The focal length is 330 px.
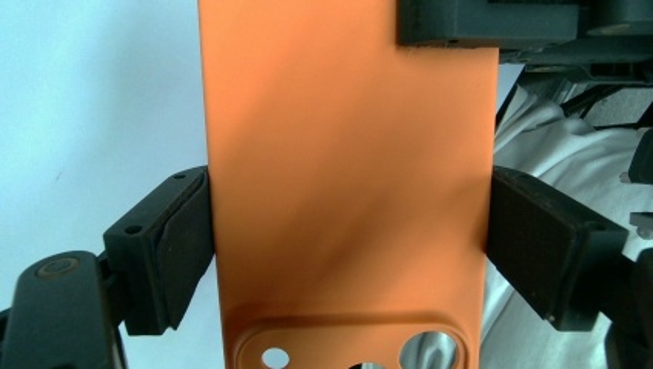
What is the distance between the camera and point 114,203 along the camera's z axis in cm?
15.1

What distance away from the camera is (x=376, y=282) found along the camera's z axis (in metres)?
0.086

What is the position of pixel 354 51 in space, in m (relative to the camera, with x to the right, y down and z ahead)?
(0.007, -0.029, 0.074)

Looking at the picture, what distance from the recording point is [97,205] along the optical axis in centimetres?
14.8

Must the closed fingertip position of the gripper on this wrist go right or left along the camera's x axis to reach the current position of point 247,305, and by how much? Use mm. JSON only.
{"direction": "left", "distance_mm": 31}

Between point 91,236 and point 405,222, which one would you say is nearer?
point 405,222

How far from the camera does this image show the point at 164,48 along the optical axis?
146mm

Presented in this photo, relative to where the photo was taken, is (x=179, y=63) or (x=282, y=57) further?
(x=179, y=63)

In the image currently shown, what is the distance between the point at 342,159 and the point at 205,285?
133 mm

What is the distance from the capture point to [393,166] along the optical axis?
8.0 centimetres

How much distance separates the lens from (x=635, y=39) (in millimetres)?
104

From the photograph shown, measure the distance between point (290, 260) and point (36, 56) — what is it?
0.133 m

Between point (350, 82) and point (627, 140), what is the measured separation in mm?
345

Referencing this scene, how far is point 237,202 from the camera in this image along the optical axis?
8.1 cm

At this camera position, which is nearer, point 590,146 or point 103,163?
point 103,163

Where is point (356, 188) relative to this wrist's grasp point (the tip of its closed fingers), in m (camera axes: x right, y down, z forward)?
(-0.003, -0.006, -0.032)

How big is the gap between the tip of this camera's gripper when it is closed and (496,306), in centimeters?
20.7

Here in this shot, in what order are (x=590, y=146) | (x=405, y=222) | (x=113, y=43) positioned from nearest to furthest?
(x=405, y=222) < (x=113, y=43) < (x=590, y=146)

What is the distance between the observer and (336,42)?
0.073 metres

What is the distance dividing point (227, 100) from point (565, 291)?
8.1cm

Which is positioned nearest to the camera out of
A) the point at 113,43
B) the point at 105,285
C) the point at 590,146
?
the point at 105,285

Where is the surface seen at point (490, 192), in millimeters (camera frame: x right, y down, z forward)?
(42, 2, 84)

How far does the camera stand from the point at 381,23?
73 millimetres

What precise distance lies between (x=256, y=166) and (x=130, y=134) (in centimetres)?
10.0

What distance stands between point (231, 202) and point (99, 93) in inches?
4.06

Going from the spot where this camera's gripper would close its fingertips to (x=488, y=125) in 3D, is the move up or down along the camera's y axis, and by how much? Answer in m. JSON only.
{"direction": "up", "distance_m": 0.021}

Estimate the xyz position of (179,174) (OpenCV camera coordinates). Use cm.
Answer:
(-3.8, -0.2, 8.8)
